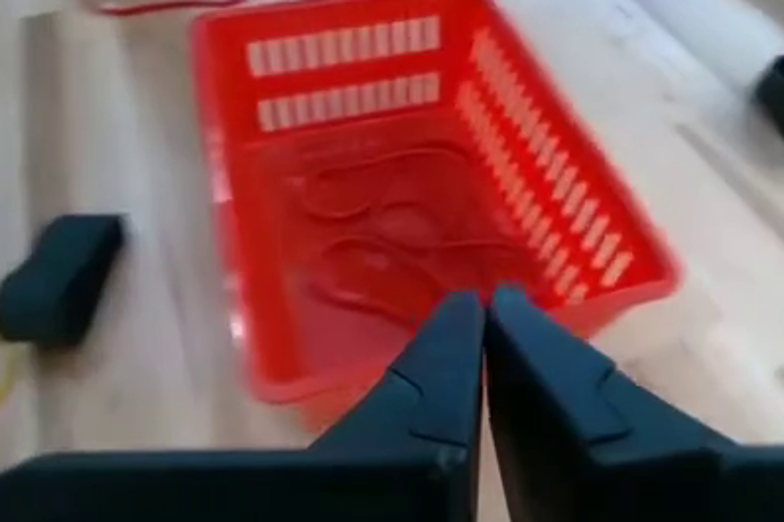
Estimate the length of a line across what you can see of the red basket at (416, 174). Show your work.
Actual span ≈ 11.5 cm
Edge pixels: (218, 234), (575, 116)
Span in the image = √((575 - 218)² + (234 - 116)²) = 376 px
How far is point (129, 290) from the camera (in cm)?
21.9
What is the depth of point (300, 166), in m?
0.258
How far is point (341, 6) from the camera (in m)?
0.243
